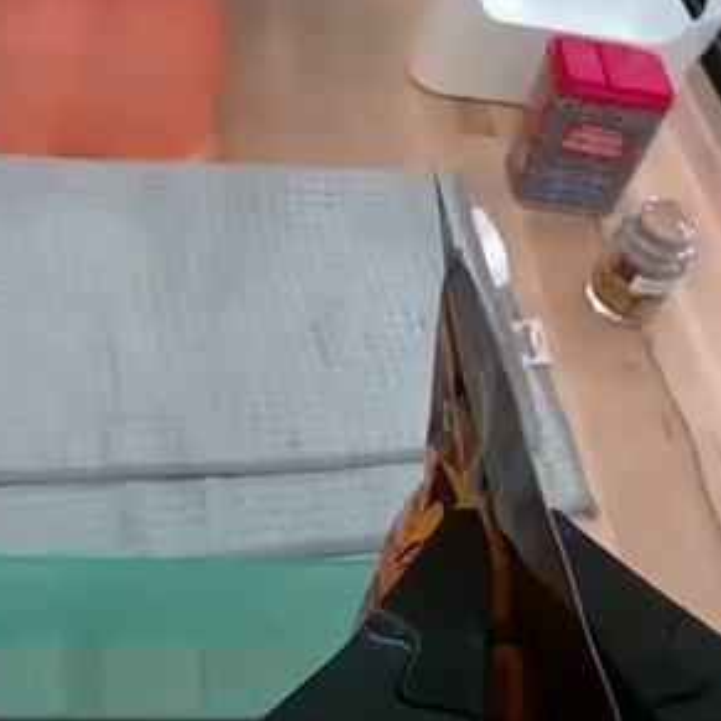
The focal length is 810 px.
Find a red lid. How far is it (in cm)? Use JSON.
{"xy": [605, 73], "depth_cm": 41.4}
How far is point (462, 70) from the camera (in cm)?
48.9
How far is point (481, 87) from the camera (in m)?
0.501
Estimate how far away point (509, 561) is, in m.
0.097
